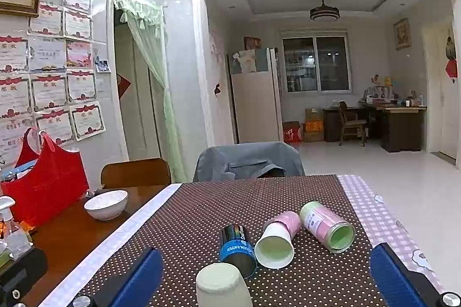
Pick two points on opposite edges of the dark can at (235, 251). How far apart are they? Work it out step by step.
Physical size ≈ 6.5 cm
Edge pixels: (219, 255), (253, 248)
Size in the image = √((253 − 219)² + (255 − 248)²) = 35 px
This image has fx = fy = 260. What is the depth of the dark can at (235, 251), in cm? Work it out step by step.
Depth = focal length × physical size / size in the image = 260 × 6.5 / 35 = 48.3 cm
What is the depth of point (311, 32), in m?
4.824
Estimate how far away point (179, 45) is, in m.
2.430
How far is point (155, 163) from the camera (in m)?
1.226
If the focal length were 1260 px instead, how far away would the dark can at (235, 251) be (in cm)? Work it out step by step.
Depth = focal length × physical size / size in the image = 1260 × 6.5 / 35 = 234.0 cm
